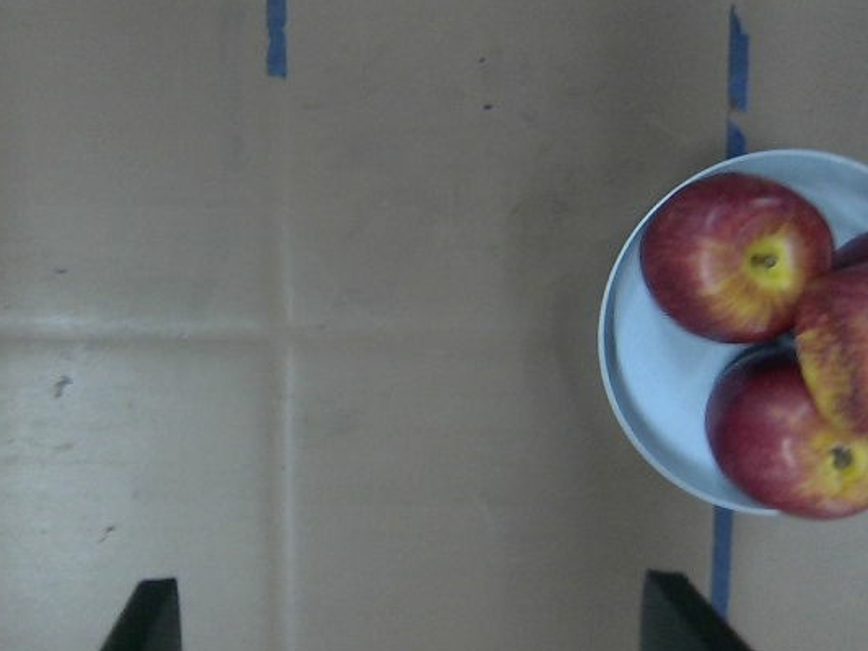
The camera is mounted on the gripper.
Question: Where do I need to move, side to side and up and down, to be pointing at the apple at (732, 248), in mm? No need to be exact.
Answer: Right: 147 millimeters / up: 72 millimeters

Question: How big is the sideways gap from the hand to the plate at (660, 370), and which way, in mm? No need to be exact.
Answer: Right: 144 millimeters

Question: Should the arm shift up or down, in the image from its camera, to be aimed at the plate at (660, 370)?
Answer: Up

Question: distance from camera to the plate at (660, 370), in mm? No need to be exact.
Answer: Roughly 385 millimeters

